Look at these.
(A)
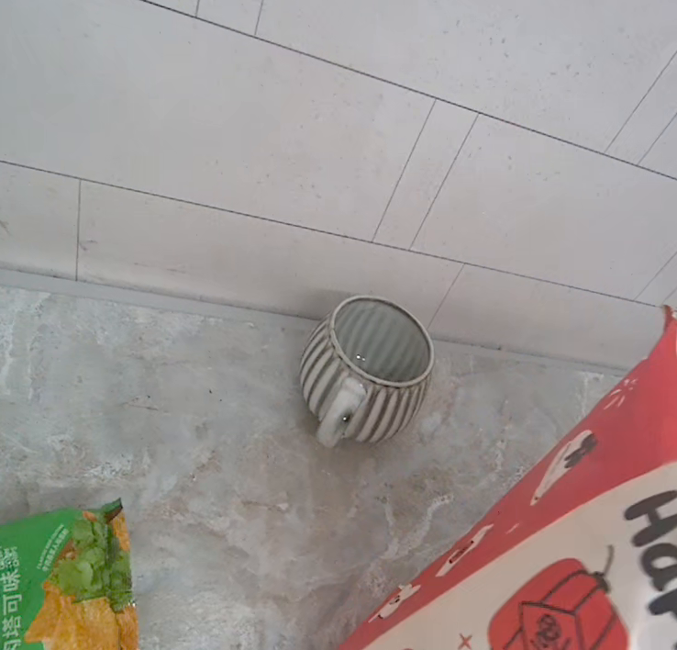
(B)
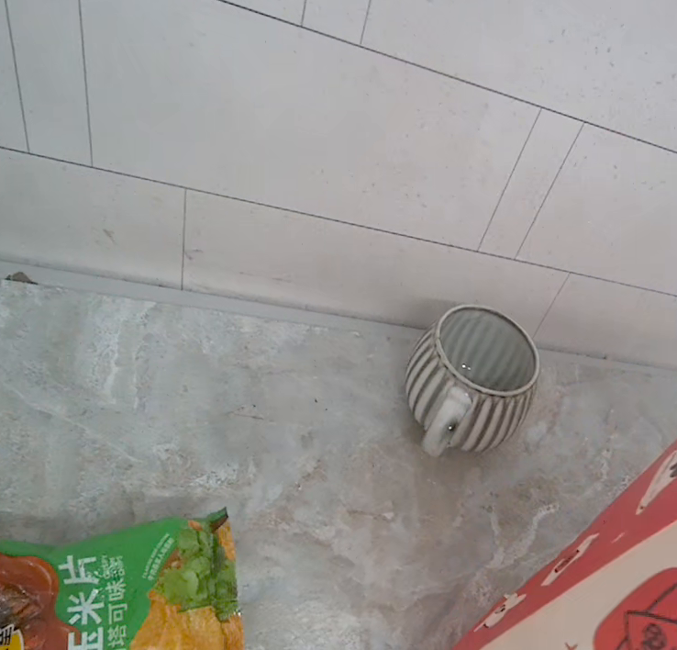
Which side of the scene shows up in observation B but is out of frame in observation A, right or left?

left

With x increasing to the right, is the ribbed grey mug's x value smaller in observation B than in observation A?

no

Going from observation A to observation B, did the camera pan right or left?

left

